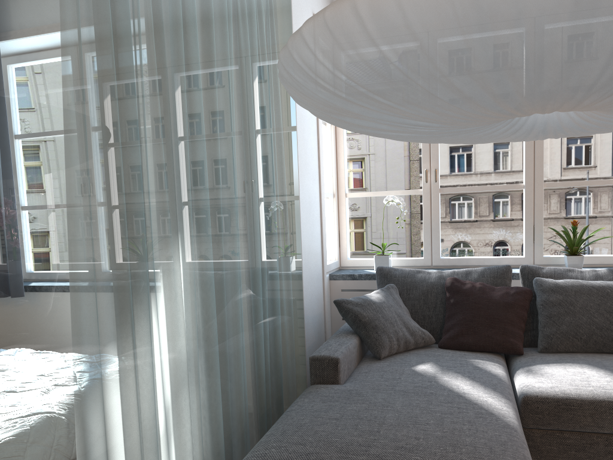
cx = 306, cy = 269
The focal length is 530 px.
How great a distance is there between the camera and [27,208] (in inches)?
47.0

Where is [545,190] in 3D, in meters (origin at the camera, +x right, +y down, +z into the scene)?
(23.82, -7.95, 52.87)

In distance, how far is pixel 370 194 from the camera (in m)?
3.95

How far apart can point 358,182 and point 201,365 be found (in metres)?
61.1

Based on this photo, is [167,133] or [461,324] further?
[461,324]

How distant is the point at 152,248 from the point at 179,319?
0.28 meters

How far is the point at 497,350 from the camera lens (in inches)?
114

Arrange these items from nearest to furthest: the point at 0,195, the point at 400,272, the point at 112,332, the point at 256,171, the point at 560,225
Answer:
the point at 0,195 → the point at 112,332 → the point at 256,171 → the point at 400,272 → the point at 560,225

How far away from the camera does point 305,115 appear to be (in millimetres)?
3252

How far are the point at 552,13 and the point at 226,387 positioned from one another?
1742 mm

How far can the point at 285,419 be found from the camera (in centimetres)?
210

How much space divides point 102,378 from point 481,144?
195 feet

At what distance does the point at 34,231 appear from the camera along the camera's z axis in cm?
121

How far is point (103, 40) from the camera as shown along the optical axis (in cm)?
145

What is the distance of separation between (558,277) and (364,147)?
2362 inches

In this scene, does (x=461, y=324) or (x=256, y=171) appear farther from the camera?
(x=461, y=324)

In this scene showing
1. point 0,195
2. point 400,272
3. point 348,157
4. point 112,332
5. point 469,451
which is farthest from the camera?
point 348,157

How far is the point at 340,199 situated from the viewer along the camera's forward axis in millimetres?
4012

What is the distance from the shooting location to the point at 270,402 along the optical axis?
2.64 meters

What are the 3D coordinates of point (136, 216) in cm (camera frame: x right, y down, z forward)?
(-51, -16, 159)

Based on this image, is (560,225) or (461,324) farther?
(560,225)

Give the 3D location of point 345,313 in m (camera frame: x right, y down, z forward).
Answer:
(0.22, 0.25, 2.99)

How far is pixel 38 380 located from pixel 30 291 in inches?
8.1
